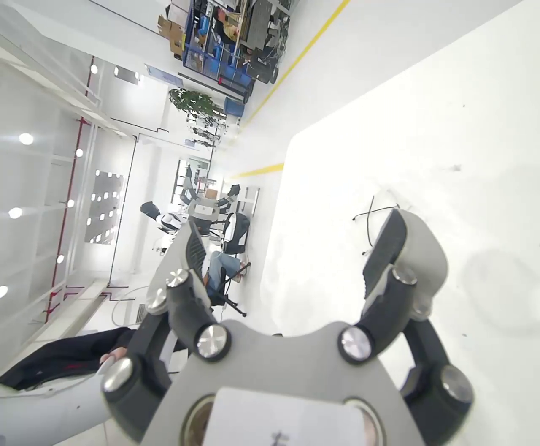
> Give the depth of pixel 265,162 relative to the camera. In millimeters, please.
Maybe 2978 mm.
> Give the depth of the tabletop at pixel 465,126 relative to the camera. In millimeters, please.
Maybe 226 mm.
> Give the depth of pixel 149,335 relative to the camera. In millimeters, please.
Maybe 70 mm.
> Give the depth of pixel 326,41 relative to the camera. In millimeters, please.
Maybe 1976 mm.
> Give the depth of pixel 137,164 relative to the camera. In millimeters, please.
Maybe 5728 mm.
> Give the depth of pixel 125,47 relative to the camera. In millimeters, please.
Maybe 3835 mm.
